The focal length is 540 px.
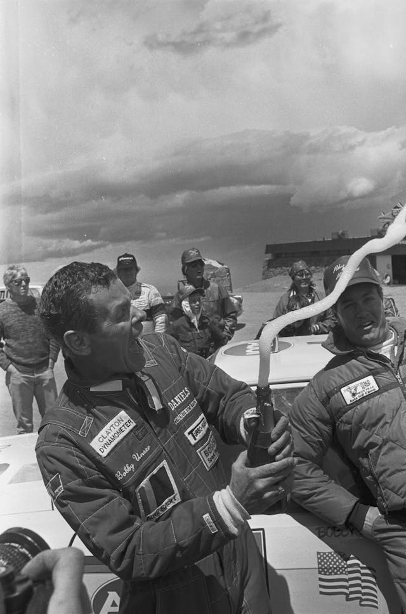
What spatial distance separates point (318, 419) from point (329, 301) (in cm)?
108

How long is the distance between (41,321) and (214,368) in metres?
0.57

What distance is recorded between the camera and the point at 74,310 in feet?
4.86

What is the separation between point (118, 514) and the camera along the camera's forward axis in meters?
1.31

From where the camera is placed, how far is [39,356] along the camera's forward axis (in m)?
5.30

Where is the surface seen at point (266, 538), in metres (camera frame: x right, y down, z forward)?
(0.24, 0.88, 2.07)

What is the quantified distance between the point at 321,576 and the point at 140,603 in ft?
2.81

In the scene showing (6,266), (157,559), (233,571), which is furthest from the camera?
(6,266)

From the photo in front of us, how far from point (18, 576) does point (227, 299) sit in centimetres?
457

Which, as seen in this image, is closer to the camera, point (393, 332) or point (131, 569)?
point (131, 569)

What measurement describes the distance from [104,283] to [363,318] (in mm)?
1067

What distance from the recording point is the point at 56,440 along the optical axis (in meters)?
1.39

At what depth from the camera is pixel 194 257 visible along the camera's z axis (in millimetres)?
5418

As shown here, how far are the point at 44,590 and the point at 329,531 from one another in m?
1.30

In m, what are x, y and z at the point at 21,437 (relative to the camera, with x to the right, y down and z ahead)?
(-1.04, 0.75, 3.11)

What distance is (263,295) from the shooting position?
69.8ft

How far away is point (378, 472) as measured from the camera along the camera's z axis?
189cm

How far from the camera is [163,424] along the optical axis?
4.99 ft

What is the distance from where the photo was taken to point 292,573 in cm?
202

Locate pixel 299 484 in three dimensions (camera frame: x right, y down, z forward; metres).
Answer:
(0.36, 0.66, 2.04)

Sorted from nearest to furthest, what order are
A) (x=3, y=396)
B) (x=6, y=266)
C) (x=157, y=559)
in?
(x=157, y=559), (x=6, y=266), (x=3, y=396)

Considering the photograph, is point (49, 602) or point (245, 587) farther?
point (245, 587)

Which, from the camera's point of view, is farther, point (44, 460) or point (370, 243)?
point (44, 460)
